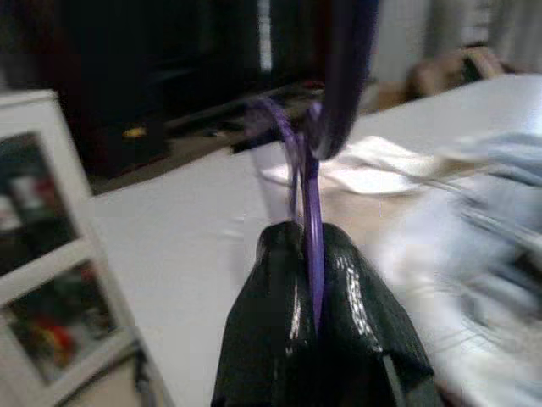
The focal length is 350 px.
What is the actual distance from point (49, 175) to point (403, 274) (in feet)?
3.10

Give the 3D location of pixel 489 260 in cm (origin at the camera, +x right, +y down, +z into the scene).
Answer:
(15.7, 4.2, 25.1)

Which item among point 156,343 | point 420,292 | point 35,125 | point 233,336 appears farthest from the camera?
point 35,125

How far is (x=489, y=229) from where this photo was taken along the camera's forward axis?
248 millimetres

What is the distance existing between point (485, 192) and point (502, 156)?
0.223ft

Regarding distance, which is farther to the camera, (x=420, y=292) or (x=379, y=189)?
(x=379, y=189)

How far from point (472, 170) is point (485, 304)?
0.12 metres

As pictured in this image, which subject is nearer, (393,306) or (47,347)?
(393,306)

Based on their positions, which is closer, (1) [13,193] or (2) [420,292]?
(2) [420,292]

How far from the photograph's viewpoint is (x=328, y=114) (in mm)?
59

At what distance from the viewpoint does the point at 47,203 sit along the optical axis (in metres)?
0.89

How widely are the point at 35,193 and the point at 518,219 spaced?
1.00m

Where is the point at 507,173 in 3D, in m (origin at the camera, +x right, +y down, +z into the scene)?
(0.191, -0.024, 0.281)

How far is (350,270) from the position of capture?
6.8 centimetres

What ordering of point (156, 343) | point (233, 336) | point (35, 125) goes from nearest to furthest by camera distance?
1. point (233, 336)
2. point (156, 343)
3. point (35, 125)

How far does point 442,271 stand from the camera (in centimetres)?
24.7

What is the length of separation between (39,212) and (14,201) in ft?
0.19

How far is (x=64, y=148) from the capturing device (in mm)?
892

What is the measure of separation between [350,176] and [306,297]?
0.32 meters

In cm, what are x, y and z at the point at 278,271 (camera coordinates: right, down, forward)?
(0.1, 1.4, 7.0)

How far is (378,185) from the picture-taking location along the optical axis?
357mm

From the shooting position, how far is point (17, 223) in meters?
0.86

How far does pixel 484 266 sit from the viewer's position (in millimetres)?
253
